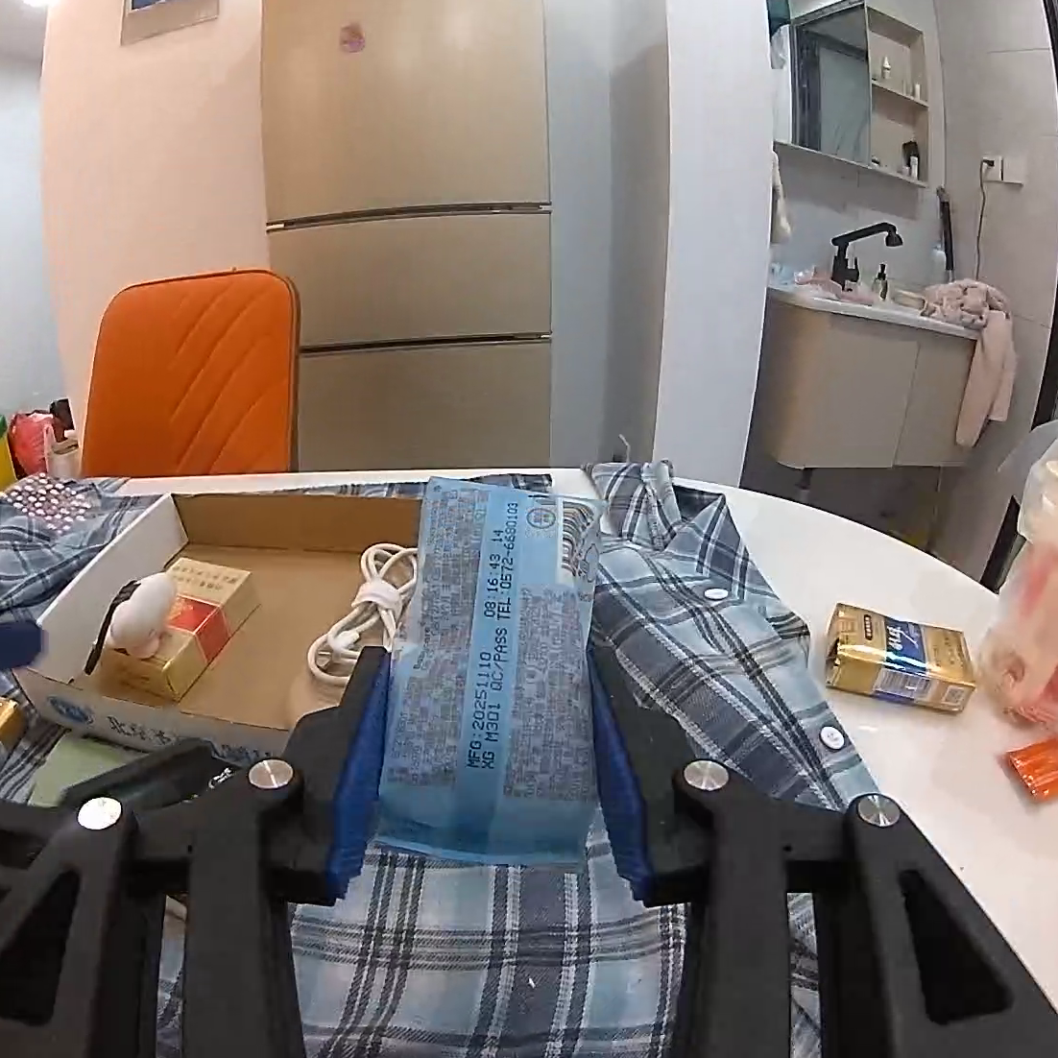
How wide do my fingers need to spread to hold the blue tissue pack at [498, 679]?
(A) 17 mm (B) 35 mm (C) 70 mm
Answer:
(B)
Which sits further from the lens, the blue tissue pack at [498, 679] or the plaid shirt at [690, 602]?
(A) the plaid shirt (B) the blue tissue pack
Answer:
(A)
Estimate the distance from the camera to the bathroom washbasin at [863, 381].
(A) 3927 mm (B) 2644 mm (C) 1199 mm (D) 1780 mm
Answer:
(C)
